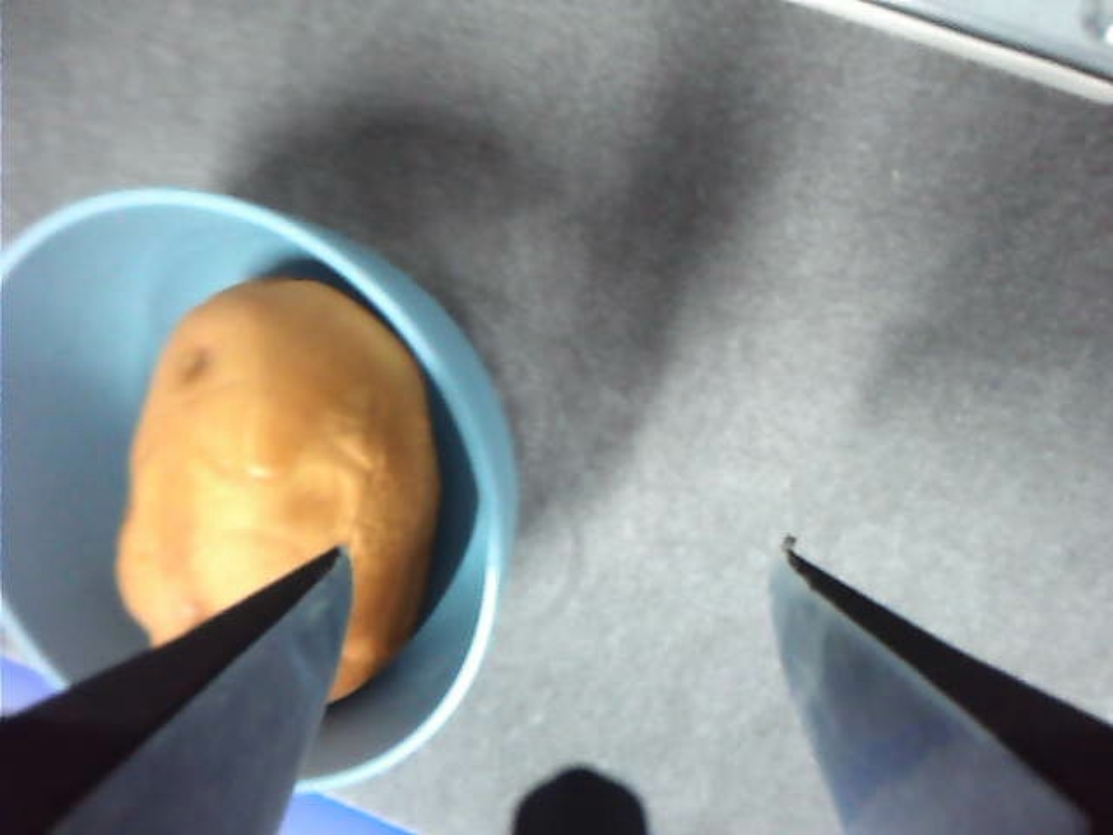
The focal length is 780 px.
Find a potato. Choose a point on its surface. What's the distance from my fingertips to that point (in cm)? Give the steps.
Where the fingertips would meet: at (570, 566), depth ~ 13.4 cm
Potato: at (284, 444), depth ~ 14.3 cm
Ahead = object depth - fingertip depth = 14.3 - 13.4 = 0.9 cm
Right of the fingertips ~ -5.2 cm
Down from the fingertips ~ -2.1 cm
Distance = sqrt(ahead**2 + right**2 + down**2) = sqrt(0.9**2 + (-5.2)**2 + (-2.1)**2) = 5.7 cm
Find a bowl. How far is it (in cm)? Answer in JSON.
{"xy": [106, 273], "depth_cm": 16.0}
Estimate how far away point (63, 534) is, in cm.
18.0
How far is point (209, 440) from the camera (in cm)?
14.4
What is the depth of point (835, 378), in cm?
16.9
